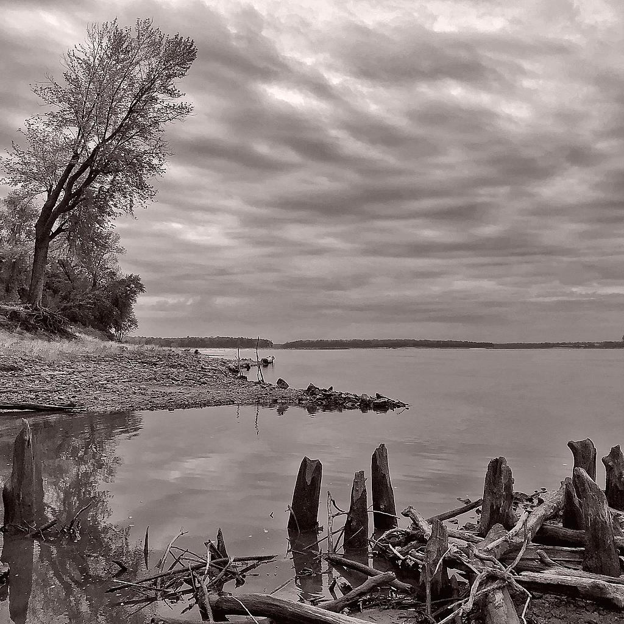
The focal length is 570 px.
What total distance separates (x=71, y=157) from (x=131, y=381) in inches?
749

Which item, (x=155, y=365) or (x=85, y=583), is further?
(x=155, y=365)

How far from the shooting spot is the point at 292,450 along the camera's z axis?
60.3 feet

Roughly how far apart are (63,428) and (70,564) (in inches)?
455

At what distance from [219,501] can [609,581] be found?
787 centimetres

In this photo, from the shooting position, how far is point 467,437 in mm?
24234

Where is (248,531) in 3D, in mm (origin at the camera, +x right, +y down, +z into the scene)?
(-1082, 3768, 9820)

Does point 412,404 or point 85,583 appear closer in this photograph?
point 85,583

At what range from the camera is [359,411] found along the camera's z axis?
30641 millimetres

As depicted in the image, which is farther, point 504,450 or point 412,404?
point 412,404

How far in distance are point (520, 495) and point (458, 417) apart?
20.4 m

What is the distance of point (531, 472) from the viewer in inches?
688

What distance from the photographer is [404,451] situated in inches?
770

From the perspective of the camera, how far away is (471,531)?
735 cm

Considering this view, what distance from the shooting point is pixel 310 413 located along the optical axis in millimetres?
28125

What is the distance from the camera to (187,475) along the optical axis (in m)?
13.7

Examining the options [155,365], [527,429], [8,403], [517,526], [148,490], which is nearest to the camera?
[517,526]

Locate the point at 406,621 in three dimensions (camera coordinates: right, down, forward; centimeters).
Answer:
(89, 293, 543)

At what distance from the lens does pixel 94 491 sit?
38.3 feet

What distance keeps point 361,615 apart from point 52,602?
138 inches

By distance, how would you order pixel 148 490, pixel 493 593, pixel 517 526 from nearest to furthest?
pixel 493 593, pixel 517 526, pixel 148 490

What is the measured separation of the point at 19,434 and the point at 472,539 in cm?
641

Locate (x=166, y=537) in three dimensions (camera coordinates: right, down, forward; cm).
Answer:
(-236, 365, 925)
